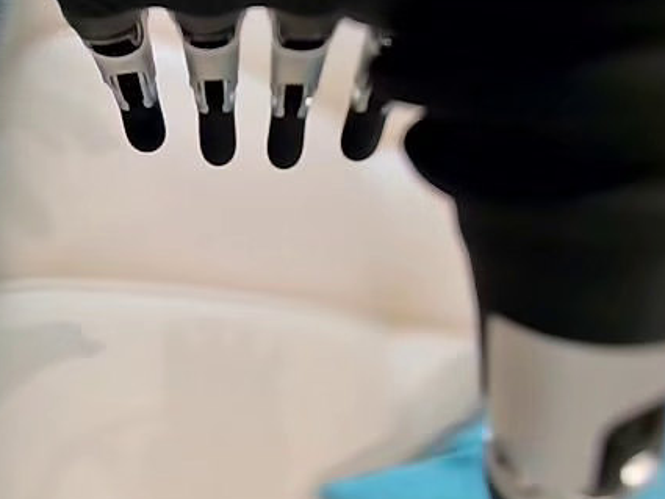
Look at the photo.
[request] Is pixel (557, 415) farther from the camera than pixel (307, 60), or is it the other way around?
[reply] Comparing pixel (557, 415) with pixel (307, 60), the object at greater depth is pixel (307, 60).
[request] Answer this for the image: pixel (315, 39) closer to the camera than pixel (208, 116)?
[reply] yes
[request] Could you estimate how far pixel (562, 462) is from the camera?
[reply] In camera coordinates, pixel (562, 462) has a depth of 2.9 in.
[request] What's the length of the vector from pixel (208, 116) to pixel (557, 415)?
[reply] Straight-line distance, pixel (208, 116) to pixel (557, 415): 5.4 in.
